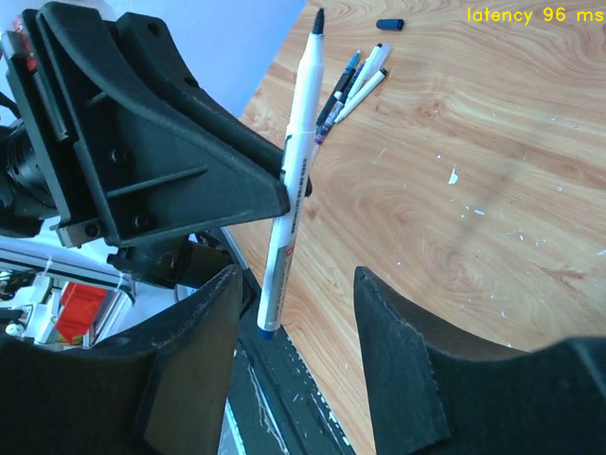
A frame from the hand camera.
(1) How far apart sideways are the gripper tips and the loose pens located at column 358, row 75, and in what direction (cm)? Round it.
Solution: 8 cm right
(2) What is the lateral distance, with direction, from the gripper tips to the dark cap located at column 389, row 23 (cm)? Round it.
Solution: 11 cm right
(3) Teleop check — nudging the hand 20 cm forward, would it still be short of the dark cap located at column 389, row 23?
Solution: Yes
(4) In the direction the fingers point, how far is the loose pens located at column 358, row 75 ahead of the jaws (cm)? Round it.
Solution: Around 35 cm
